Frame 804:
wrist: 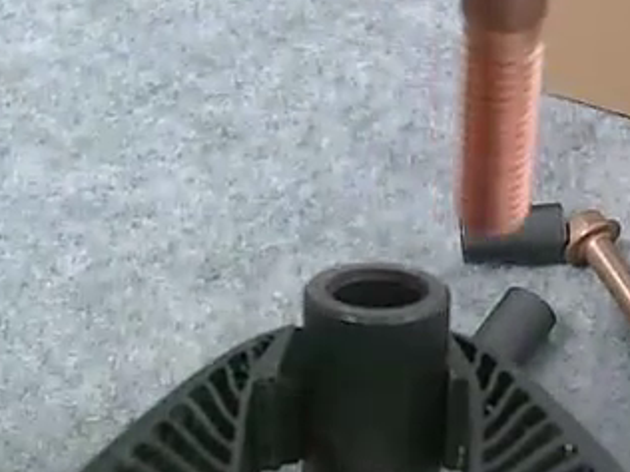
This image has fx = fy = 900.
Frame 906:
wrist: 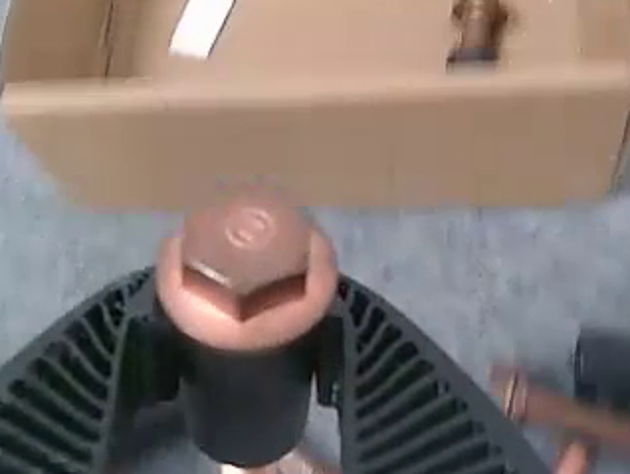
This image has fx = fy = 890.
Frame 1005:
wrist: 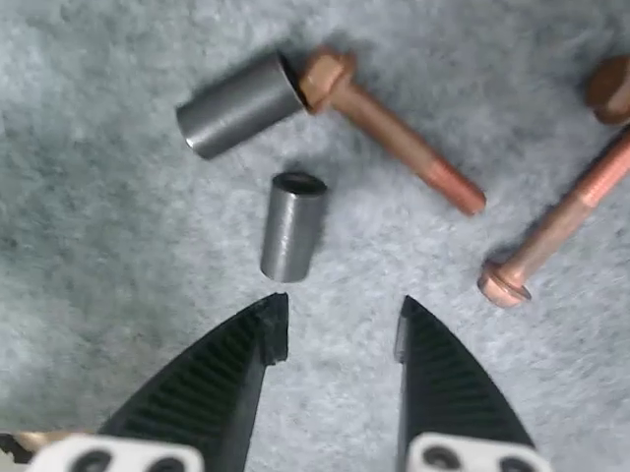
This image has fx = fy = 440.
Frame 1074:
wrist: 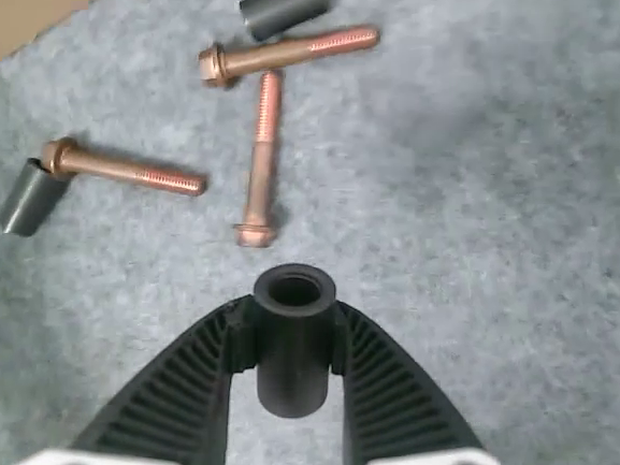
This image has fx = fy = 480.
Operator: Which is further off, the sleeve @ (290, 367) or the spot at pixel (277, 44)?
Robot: The spot at pixel (277, 44).
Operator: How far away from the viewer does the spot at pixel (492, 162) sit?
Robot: 0.202 meters.
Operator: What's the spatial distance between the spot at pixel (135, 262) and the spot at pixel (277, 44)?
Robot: 0.121 meters.
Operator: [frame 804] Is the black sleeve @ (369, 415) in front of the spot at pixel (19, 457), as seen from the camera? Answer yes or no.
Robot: Yes.
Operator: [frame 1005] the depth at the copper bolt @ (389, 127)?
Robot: 0.133 meters.
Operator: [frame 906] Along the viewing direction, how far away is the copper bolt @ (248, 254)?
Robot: 0.111 meters.
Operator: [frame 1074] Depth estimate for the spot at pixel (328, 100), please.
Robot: 0.213 meters.
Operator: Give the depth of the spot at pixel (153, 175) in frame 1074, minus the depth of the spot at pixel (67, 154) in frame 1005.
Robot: 0.077 meters.
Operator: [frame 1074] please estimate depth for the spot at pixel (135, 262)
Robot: 0.236 meters.
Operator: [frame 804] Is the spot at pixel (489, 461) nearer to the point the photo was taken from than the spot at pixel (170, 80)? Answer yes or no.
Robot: Yes.
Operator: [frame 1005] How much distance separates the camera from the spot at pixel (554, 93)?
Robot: 0.139 meters.
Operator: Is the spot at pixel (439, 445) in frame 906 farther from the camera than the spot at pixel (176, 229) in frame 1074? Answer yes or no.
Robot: No.
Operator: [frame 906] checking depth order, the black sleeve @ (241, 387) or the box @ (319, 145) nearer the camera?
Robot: The black sleeve.
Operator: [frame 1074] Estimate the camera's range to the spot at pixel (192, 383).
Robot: 0.096 meters.
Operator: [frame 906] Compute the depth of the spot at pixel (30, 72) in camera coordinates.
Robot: 0.291 meters.
